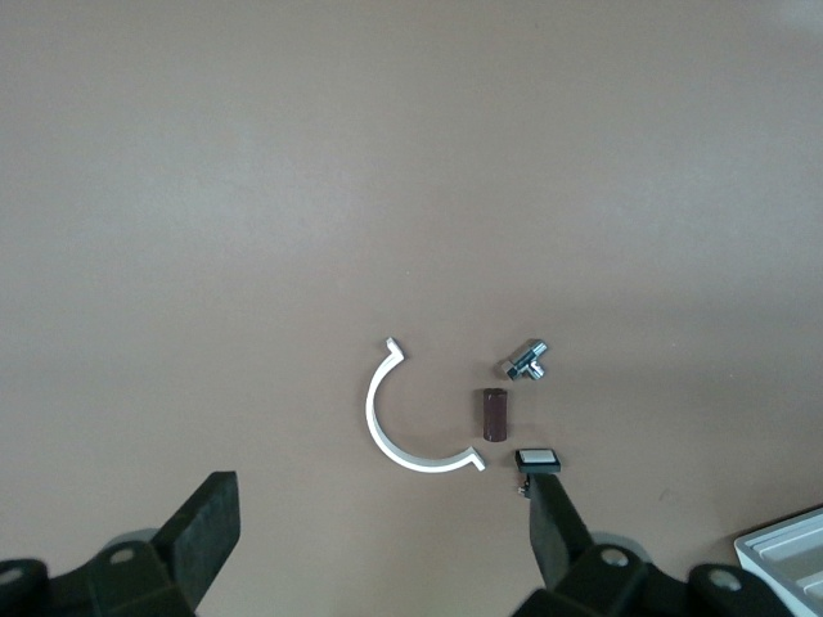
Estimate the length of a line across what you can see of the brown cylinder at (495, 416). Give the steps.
Real span ≈ 6.5 cm
Opposite edges: (495, 388), (495, 441)
Span in pixels = 441 - 388 = 53 px
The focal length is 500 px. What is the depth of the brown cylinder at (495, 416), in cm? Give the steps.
Distance = focal length × real span / span in pixels = 500 × 6.5 / 53 = 61.3 cm
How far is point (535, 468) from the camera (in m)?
0.615
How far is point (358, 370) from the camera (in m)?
0.626
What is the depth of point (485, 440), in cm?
63.8
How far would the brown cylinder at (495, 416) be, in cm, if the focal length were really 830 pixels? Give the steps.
Distance = focal length × real span / span in pixels = 830 × 6.5 / 53 = 101.8 cm
